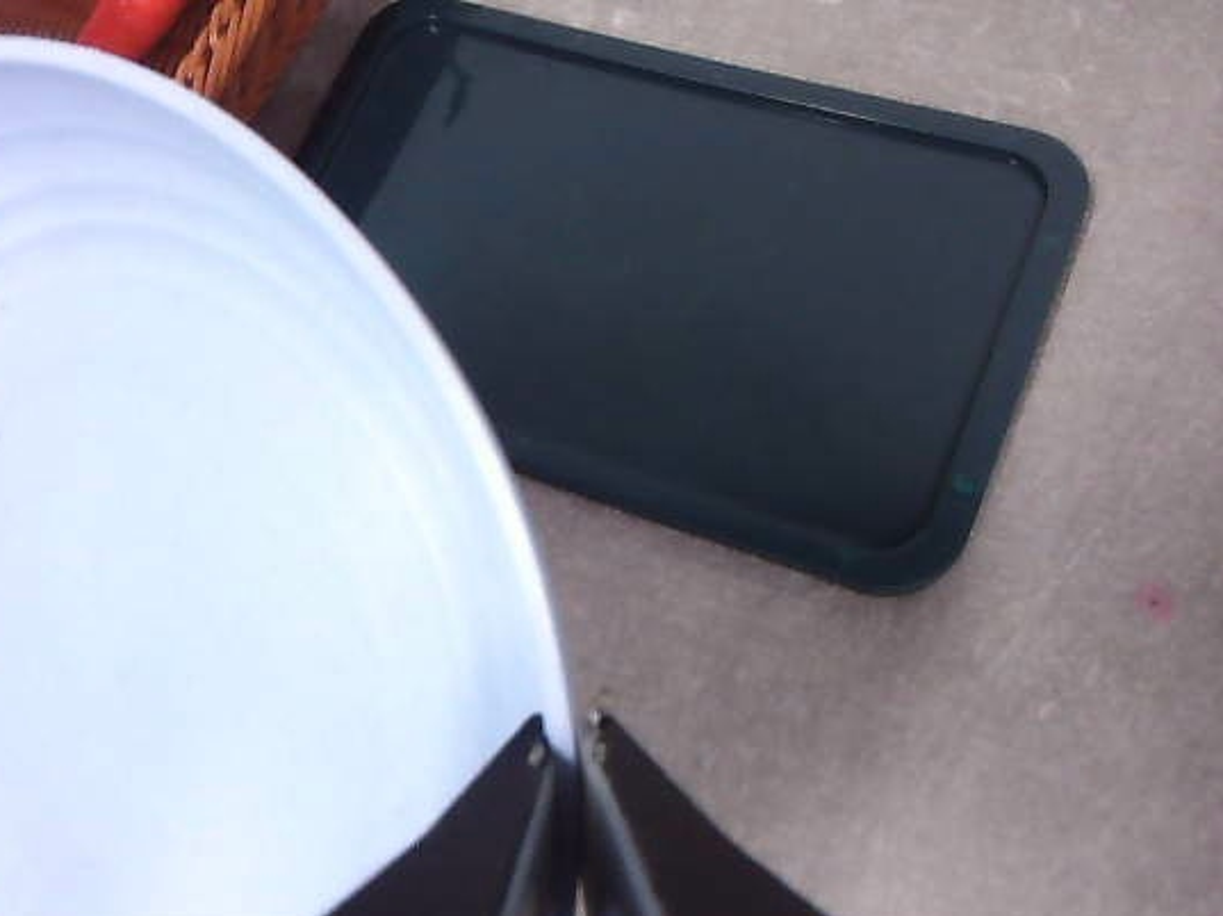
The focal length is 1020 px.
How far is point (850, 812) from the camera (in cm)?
29.4
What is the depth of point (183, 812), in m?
0.176
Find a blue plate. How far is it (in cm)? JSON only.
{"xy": [119, 548], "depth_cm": 17.1}
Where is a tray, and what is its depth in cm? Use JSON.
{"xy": [711, 285], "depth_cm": 34.6}
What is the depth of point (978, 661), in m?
0.300
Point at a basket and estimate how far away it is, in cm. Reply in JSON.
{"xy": [256, 46], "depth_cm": 34.9}
